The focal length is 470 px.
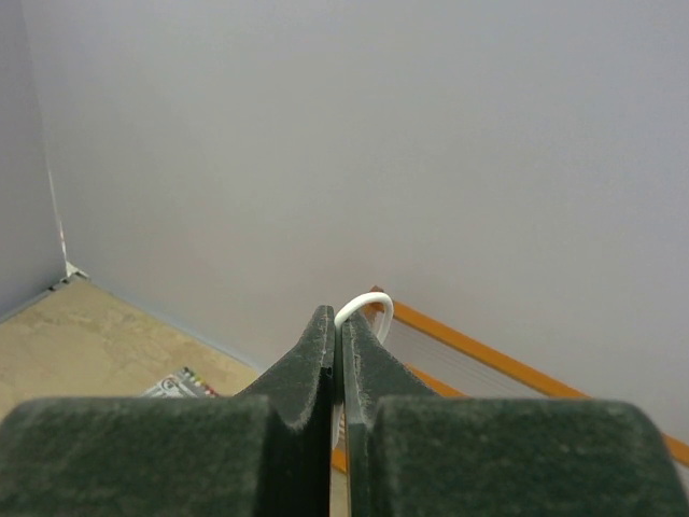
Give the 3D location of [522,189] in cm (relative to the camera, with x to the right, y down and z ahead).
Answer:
(18.2, -7.1, 47.8)

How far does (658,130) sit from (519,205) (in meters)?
0.135

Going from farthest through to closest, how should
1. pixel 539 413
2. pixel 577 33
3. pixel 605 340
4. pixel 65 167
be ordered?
pixel 65 167 > pixel 605 340 > pixel 577 33 > pixel 539 413

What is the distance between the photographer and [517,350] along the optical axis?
570mm

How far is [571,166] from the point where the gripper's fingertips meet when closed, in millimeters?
386

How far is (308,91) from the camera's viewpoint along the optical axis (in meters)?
0.533

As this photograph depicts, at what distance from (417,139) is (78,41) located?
1.649ft

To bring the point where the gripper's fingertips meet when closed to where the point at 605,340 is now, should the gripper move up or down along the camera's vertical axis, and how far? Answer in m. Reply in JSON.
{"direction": "down", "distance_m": 0.074}

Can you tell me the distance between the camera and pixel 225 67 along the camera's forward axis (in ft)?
1.857

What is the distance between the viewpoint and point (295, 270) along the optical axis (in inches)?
26.30

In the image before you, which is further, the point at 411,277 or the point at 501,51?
the point at 411,277

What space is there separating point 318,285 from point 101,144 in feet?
1.335

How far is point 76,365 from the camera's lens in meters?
0.741

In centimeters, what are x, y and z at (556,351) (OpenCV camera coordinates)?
(25.0, 11.0, 54.9)

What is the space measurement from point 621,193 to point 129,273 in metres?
0.773

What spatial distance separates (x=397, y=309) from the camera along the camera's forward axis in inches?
21.99

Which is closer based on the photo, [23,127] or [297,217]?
[297,217]

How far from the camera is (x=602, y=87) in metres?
0.408

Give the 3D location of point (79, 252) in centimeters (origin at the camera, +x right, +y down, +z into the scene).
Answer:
(-50.6, -1.1, 88.5)

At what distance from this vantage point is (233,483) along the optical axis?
0.030 meters

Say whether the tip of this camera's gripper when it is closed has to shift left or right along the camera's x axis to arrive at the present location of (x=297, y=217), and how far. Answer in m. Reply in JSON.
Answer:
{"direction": "left", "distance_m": 0.060}

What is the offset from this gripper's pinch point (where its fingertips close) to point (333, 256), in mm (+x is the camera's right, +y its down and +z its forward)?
(-13, -20, 478)

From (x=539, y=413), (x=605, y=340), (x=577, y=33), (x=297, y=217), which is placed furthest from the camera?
(x=297, y=217)

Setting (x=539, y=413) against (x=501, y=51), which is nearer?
(x=539, y=413)

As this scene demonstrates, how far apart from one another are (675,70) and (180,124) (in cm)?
55.7

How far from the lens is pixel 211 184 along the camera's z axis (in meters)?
0.662

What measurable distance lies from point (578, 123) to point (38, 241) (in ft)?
2.908
